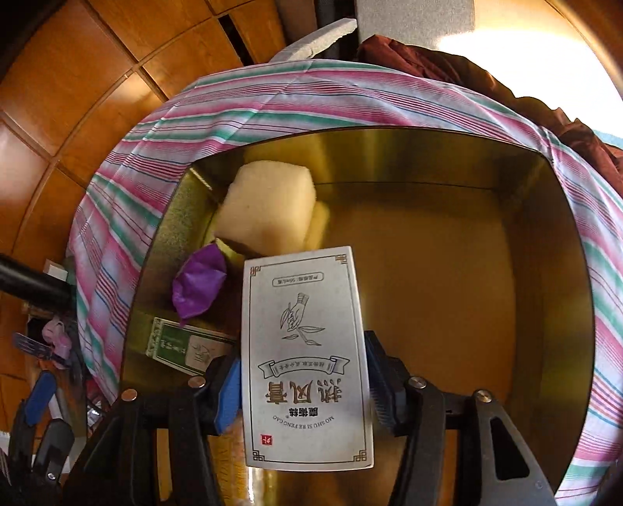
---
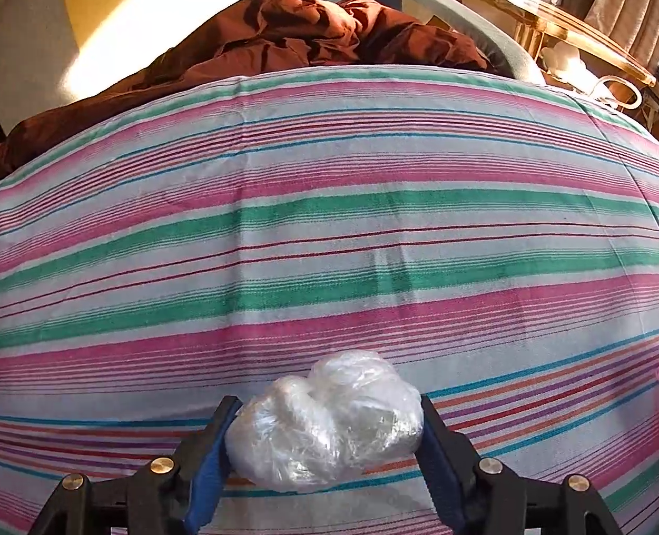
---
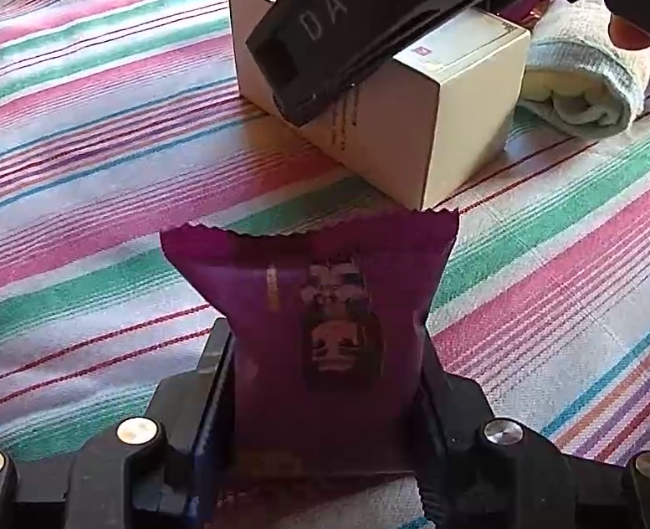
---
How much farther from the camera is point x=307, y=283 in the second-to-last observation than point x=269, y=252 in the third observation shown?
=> 2.0 in.
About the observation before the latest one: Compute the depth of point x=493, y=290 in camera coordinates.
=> 5.5 in.
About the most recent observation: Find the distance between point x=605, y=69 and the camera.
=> 6.1 in.
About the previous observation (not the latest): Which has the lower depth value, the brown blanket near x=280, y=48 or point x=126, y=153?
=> Point x=126, y=153.
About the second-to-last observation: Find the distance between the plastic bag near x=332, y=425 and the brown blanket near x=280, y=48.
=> 16.1 in.
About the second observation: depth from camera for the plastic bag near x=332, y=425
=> 3.3 in.
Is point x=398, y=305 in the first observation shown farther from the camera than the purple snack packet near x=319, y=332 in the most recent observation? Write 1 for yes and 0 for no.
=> 1
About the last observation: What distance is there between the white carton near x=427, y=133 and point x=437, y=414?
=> 3.1 in.
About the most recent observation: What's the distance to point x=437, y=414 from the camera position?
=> 3.3 in.
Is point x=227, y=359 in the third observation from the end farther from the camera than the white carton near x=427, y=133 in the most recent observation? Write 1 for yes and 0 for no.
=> 0
